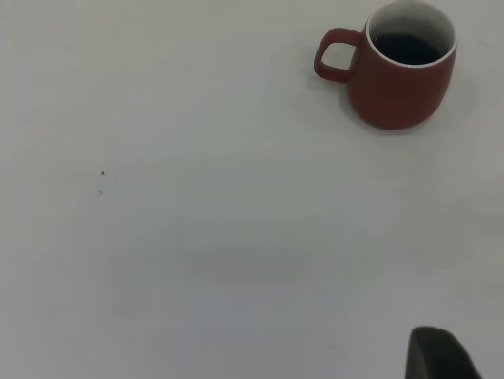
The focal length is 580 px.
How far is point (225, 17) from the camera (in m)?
0.64
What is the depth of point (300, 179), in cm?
54.6
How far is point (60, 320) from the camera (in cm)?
49.0
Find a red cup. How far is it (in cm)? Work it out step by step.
Position in the image: (403, 81)
Endpoints: (363, 27), (439, 103)
Span in pixels = √((439 - 363)² + (103 - 27)²) = 107 px
Actual span ≈ 10.1 cm
Depth = focal length · actual span / span in pixels = 580 · 10.1 / 107 = 54.7 cm
